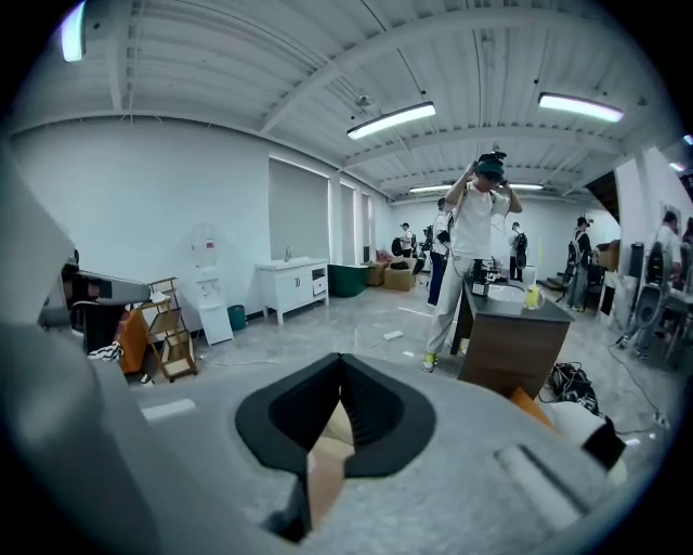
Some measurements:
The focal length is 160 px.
So how far away from us is the spot at pixel (384, 178) in this picture? (in centimeters) Roughly is fine. Answer in JSON.
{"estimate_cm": 408}
So how far away from us is the spot at pixel (221, 227) in this picture? (in centimeters) Roughly is fine. Answer in JSON.
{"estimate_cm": 173}
So how far away from us is the spot at pixel (199, 321) in this picture? (in centimeters) Roughly is fine. Answer in JSON.
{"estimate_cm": 157}
